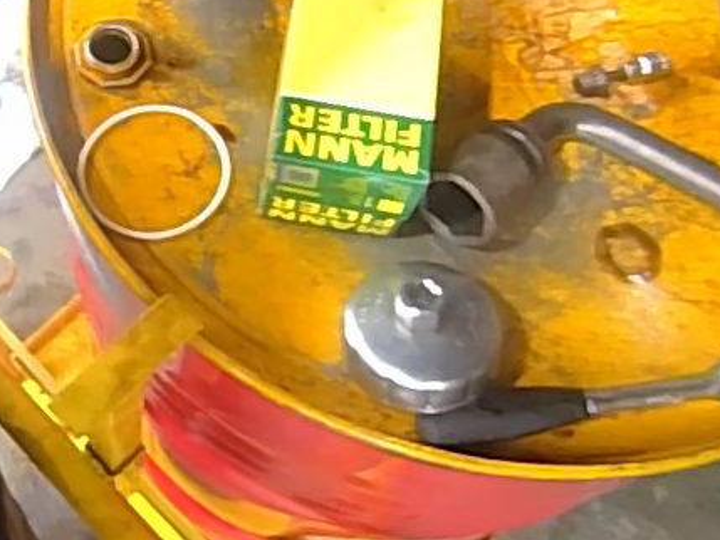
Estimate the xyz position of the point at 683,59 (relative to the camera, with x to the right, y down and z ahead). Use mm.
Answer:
(195, -134, 640)

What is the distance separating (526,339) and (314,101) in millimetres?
173

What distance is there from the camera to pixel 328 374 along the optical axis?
0.52m

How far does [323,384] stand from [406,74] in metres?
0.17

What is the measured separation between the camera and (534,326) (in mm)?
552

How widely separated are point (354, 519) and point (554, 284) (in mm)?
312

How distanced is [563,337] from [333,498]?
0.30 m

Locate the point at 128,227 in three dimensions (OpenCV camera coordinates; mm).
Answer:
(-130, -24, 521)

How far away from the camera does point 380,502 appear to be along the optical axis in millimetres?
783

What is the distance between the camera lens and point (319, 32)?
0.50 metres

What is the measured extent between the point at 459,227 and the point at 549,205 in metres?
0.06

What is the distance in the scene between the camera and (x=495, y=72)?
24.35 inches

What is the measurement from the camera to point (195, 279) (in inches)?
20.44

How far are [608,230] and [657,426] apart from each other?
0.364 ft

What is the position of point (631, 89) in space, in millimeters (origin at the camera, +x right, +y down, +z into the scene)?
(160, -113, 624)

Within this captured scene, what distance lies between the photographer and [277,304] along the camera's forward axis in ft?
1.73

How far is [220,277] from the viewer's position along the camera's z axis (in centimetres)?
52.5

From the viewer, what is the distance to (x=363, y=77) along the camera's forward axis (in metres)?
0.49
